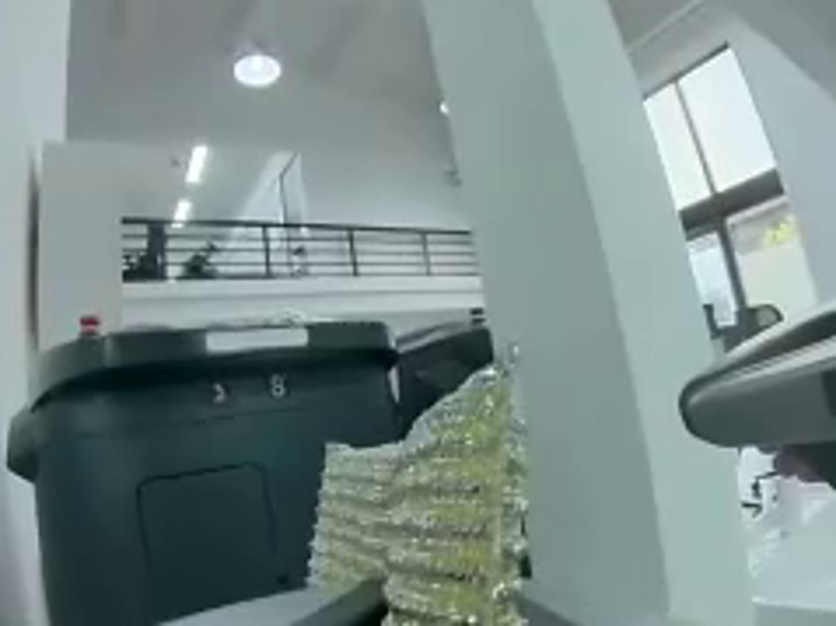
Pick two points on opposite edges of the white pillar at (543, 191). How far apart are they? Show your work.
Physical span: about 28.9 cm
Opposite edges: (471, 207), (660, 168)
Span in the image = sqrt((660 - 471)^2 + (207 - 168)^2) = 193 px
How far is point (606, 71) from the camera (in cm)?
73.5
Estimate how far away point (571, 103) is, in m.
0.66
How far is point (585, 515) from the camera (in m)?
0.67
